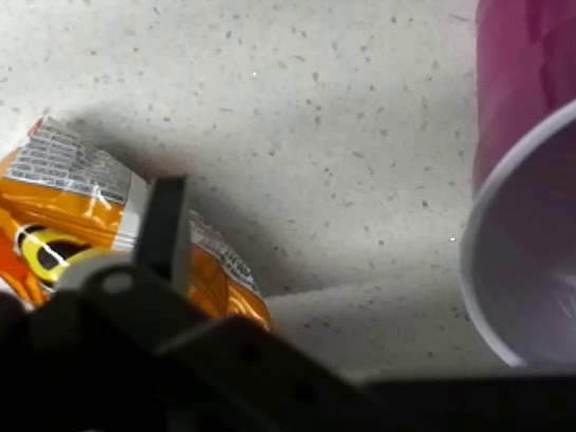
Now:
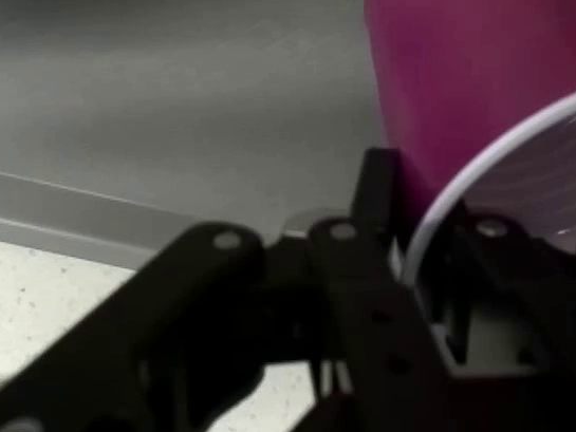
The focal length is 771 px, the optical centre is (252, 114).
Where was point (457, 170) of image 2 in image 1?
moved
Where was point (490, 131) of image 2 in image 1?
moved
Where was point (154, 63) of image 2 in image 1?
out of view
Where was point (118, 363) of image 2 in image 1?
on the gripper
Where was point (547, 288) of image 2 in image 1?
on the gripper
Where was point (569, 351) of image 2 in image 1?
on the gripper
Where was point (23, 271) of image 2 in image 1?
out of view
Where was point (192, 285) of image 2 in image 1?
on the gripper
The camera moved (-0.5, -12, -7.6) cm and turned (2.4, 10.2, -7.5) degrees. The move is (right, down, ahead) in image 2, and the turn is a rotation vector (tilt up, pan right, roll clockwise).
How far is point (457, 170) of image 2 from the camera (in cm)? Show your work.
Same point in image 1: it moved, so can't triangulate
Depth: about 13.1 cm
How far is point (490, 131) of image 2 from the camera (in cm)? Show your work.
Same point in image 1: it moved, so can't triangulate
Depth: about 12.8 cm
